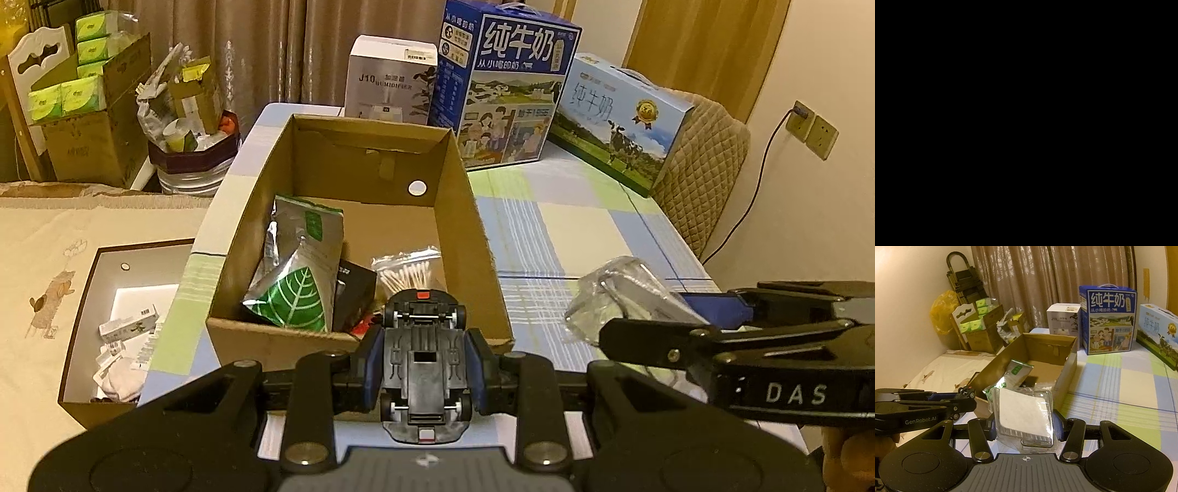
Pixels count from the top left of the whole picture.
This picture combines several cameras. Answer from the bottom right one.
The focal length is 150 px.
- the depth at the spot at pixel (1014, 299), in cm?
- roughly 170 cm
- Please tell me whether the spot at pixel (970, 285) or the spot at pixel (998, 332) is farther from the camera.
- the spot at pixel (970, 285)
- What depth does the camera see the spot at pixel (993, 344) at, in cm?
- roughly 133 cm
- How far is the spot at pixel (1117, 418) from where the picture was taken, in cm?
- roughly 34 cm
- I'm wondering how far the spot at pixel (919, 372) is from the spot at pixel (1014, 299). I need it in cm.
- roughly 141 cm
